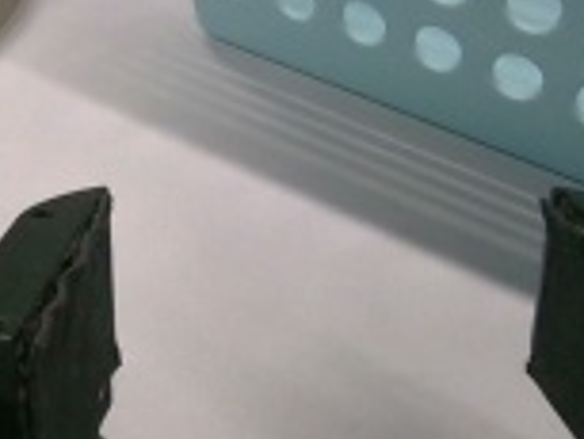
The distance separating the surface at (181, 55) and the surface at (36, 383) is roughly 125 millimeters.
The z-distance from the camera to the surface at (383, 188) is 159 millimeters.
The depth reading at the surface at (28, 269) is 77 millimeters.
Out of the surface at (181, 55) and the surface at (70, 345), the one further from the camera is the surface at (181, 55).
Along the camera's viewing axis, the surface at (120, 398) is 133 millimeters out.
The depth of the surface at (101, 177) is 162 millimeters.
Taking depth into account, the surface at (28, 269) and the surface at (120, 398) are 61 millimeters apart.
